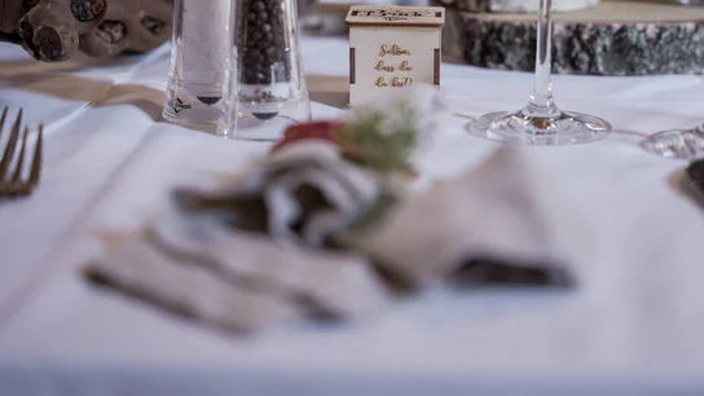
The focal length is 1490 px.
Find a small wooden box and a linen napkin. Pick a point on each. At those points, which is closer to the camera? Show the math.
Small wooden box: at (394, 48), depth ≈ 83.5 cm
Linen napkin: at (353, 256), depth ≈ 58.4 cm
Depths: 58.4 < 83.5
Answer: linen napkin
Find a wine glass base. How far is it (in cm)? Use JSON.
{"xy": [540, 128], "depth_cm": 79.7}
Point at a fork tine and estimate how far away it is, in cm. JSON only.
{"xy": [36, 159], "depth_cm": 70.8}
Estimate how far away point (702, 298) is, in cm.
58.6
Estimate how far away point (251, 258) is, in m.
0.58
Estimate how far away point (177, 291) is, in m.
0.56
